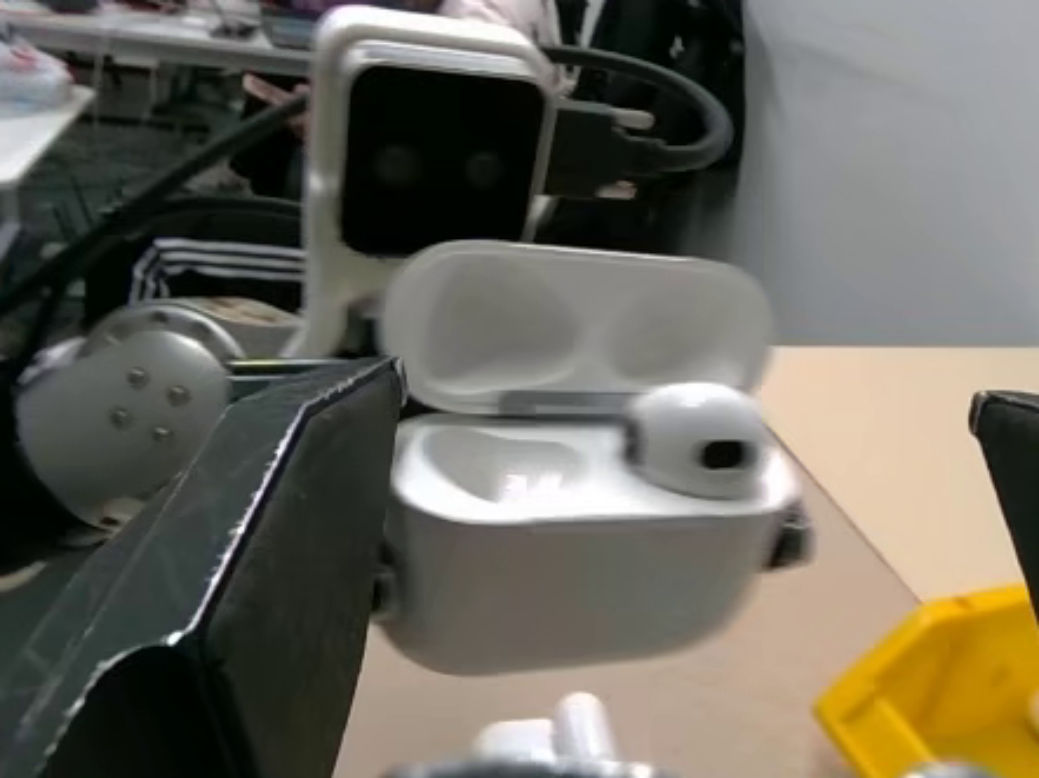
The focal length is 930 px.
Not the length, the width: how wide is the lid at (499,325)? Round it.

3 cm

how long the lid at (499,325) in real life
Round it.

7 cm

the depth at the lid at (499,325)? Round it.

16 cm

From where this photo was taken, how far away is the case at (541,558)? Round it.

13 cm

